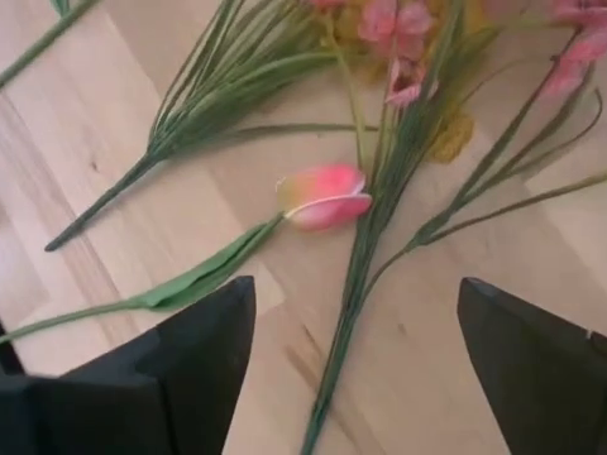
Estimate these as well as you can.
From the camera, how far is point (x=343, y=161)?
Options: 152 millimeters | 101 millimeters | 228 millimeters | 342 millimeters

228 millimeters

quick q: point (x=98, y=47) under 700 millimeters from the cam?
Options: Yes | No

Yes

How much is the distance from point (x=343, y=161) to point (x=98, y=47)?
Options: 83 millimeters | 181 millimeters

181 millimeters

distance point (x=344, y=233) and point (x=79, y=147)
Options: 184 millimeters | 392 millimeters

184 millimeters

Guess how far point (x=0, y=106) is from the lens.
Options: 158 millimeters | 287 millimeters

287 millimeters

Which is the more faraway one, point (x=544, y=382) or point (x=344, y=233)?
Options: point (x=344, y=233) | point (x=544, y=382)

point (x=344, y=233)

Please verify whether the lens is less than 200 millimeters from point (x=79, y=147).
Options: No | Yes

No

